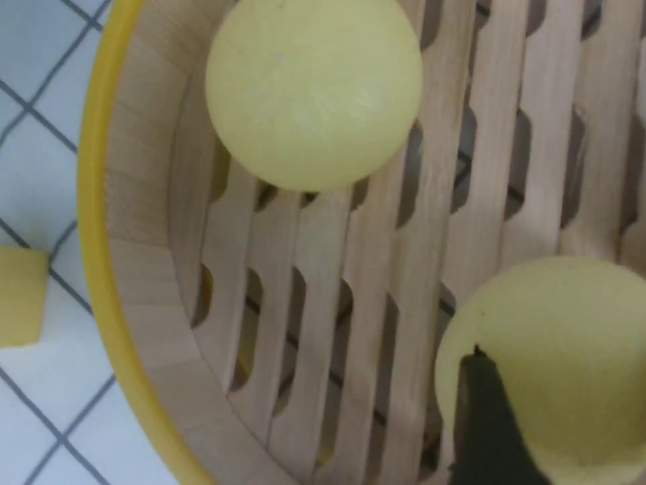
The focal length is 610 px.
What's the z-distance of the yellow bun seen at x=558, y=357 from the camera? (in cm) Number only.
10.9
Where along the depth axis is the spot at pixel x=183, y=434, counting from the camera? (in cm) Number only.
14.1
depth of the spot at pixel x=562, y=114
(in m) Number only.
0.162
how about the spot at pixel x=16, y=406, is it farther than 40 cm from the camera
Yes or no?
no
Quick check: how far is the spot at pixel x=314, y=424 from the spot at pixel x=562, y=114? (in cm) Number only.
10.8
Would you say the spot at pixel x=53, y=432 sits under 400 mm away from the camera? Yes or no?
yes
